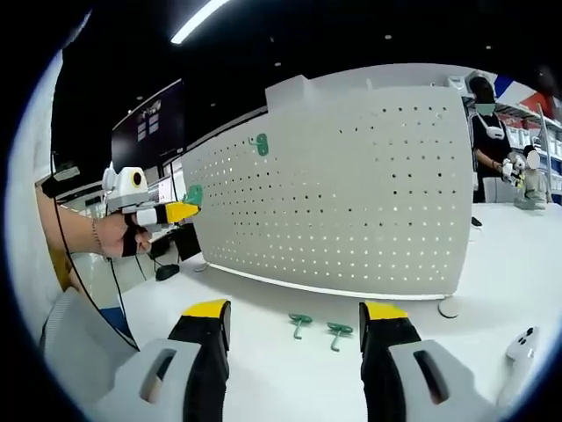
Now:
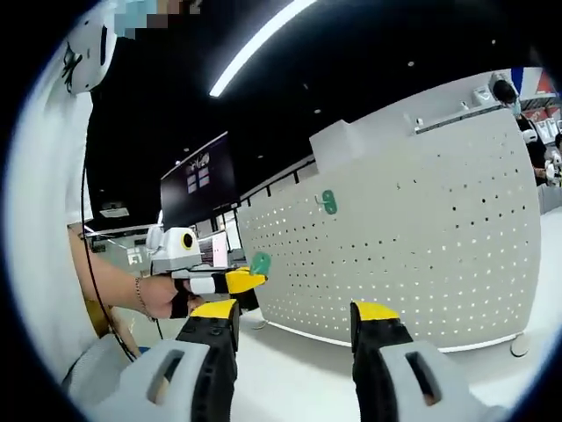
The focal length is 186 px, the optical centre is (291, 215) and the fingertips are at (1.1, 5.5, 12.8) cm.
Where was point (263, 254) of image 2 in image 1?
[197, 186]
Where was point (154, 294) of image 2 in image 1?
[109, 233]
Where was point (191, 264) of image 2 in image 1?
[140, 200]
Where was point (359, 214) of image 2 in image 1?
[290, 156]
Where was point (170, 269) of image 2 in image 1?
[121, 206]
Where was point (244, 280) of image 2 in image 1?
[180, 211]
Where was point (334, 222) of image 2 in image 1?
[266, 164]
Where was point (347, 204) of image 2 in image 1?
[280, 147]
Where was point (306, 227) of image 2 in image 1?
[241, 167]
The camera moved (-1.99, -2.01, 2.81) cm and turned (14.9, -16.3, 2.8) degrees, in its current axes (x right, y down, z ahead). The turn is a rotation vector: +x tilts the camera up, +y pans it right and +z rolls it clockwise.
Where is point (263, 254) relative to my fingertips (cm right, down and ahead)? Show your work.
In image 1: (197, 186)
Lens distortion: too large to triangulate
Depth ≈ 23.9 cm
Right of the camera = (x - centre x) * depth / focal length = (263 - 291) * 23.9 / 186 = -3.6 cm
Down from the camera = (y - centre y) * depth / focal length = (254 - 215) * 23.9 / 186 = 5.0 cm
From the fingertips = (right, down, depth) - fingertips = (-3.6, 5.0, 23.9) - (1.1, 5.5, 12.8) = (-4.7, -0.5, 11.1) cm
Between the fingers? no
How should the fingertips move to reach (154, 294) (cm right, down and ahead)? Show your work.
In image 1: (109, 233)
Lens distortion: too large to triangulate
Depth ≈ 19.8 cm
Right of the camera ≈ -19.9 cm
Down from the camera ≈ 11.5 cm
From the fingertips = (right, down, depth) - fingertips = (-19.9, 11.5, 19.8) - (1.1, 5.5, 12.8) = (-21.0, 6.0, 7.0) cm
Between the fingers? no
